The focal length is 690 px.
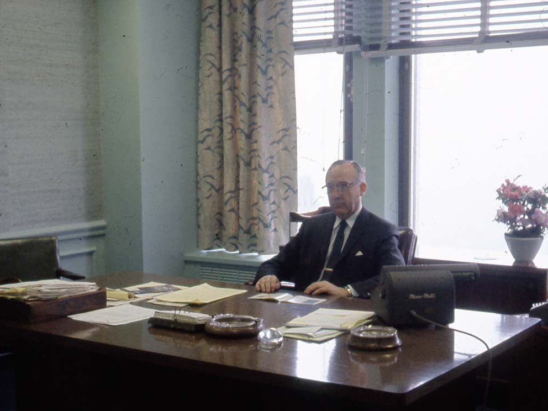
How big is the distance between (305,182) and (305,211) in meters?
0.19

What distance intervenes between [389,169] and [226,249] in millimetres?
1119

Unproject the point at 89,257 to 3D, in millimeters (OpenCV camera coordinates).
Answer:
(-1116, 316, 4202)

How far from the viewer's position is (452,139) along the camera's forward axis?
3.99 meters

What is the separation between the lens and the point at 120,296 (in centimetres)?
254

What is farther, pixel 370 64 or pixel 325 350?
pixel 370 64

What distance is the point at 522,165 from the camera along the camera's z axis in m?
3.79

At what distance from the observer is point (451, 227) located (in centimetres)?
402

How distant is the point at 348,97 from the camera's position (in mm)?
4222

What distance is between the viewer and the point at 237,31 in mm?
4217

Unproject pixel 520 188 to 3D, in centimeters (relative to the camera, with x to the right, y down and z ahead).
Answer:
(117, -8, 327)

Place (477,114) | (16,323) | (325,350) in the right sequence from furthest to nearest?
(477,114), (16,323), (325,350)

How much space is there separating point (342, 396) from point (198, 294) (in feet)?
3.70

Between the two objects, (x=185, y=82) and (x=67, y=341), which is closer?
(x=67, y=341)

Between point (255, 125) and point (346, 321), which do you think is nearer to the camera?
point (346, 321)

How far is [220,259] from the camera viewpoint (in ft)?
14.0

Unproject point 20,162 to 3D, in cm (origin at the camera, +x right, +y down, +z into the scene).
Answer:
(-137, -23, 375)

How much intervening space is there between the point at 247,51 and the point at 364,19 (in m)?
0.73

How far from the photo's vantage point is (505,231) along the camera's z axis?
366 cm

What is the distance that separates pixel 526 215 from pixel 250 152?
1.69m

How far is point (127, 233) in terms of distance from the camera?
13.6 feet

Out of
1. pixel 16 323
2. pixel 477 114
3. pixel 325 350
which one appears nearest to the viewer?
pixel 325 350

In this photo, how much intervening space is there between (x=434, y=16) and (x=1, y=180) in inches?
98.1
